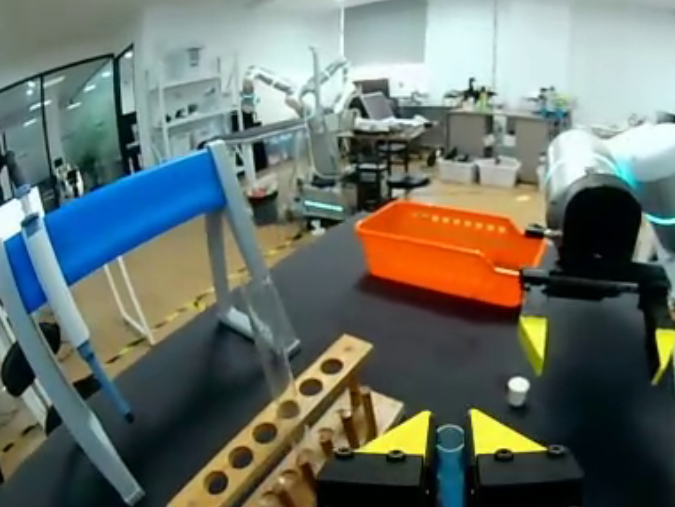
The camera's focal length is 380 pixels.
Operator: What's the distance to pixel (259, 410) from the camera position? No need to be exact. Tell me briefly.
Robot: Around 40 cm.
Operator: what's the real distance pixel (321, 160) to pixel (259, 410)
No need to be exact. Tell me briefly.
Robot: About 280 cm.
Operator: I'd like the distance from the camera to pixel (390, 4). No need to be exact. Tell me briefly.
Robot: 505 cm from the camera.
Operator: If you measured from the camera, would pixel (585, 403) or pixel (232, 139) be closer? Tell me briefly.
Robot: Should be pixel (585, 403).
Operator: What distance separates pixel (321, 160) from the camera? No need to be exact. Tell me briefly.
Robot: Somewhere near 305 cm.
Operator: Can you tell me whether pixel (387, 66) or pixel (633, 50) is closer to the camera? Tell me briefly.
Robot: Looks like pixel (633, 50).
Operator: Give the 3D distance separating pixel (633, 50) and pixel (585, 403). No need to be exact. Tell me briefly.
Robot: Best guess: 517 cm.
